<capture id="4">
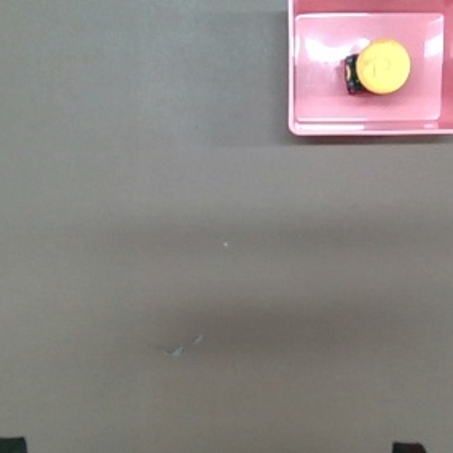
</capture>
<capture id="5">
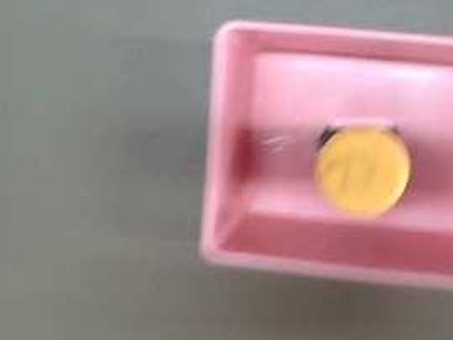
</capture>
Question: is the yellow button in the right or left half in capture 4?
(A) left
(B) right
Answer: (B) right

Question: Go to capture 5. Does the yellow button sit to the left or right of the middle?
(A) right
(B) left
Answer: (A) right

